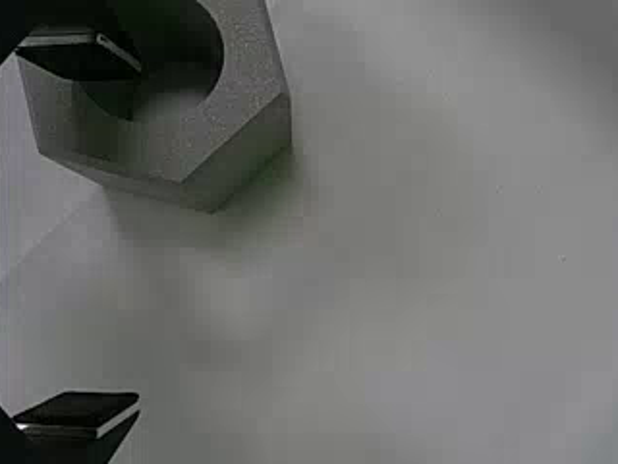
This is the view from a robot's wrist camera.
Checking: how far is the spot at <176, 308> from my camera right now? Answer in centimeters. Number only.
19.7
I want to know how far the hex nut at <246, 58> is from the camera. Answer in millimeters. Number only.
150
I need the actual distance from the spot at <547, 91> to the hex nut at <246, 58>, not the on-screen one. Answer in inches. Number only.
6.2
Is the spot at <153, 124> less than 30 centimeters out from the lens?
yes
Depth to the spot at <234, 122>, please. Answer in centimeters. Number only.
14.9
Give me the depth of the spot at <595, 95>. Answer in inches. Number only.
8.1
